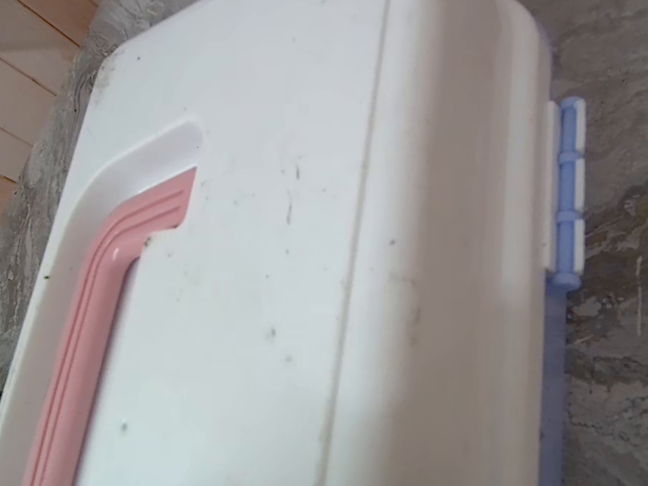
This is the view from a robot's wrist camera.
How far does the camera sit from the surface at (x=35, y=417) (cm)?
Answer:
Around 14.3cm.
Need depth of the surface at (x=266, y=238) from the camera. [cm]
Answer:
10.4cm, roughly.
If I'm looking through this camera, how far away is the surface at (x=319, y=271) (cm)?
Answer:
Somewhere near 9.3cm.
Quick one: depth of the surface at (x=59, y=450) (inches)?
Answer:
The depth is 5.2in.
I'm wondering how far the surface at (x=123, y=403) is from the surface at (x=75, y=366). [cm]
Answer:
About 3.7cm, straight-line.
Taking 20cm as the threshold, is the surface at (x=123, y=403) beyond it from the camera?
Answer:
No
